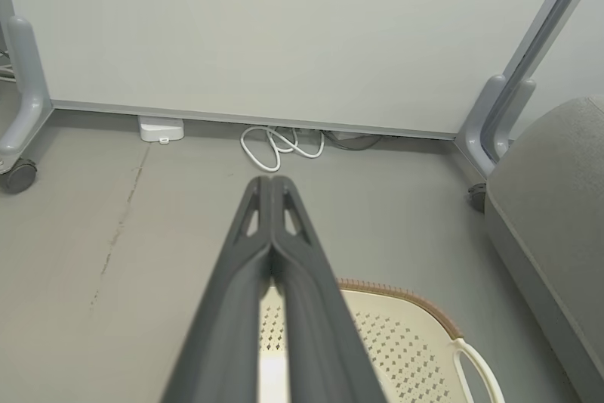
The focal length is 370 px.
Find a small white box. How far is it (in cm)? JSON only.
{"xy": [162, 129], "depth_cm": 80.0}
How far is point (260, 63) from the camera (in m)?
0.722
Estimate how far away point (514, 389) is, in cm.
51.7
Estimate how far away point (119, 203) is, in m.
0.661
